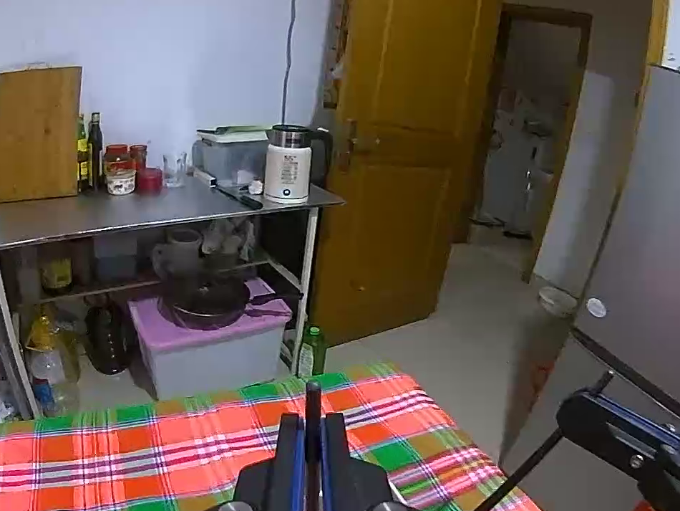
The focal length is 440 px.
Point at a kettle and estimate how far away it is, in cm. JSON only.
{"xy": [290, 142], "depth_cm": 128.5}
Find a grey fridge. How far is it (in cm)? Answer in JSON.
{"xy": [679, 342], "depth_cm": 81.5}
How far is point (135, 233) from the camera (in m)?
1.47
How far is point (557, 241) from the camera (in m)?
2.73
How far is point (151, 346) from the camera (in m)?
1.32
